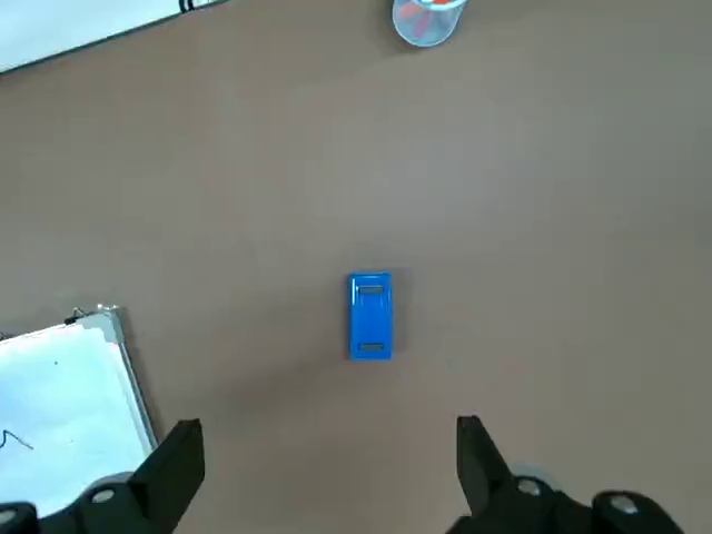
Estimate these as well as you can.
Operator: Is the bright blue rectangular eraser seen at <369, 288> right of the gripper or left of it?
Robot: In this image, the bright blue rectangular eraser seen at <369, 288> sits on the gripper's right.
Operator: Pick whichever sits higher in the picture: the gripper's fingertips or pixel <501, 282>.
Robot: In the picture, pixel <501, 282> appears higher than the gripper's fingertips.
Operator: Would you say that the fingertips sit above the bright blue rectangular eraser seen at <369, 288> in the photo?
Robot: No.
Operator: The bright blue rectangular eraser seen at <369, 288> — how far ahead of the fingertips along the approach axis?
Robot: Measured along the approach axis, the fingertips are short of the bright blue rectangular eraser seen at <369, 288> by 36.7 centimeters.
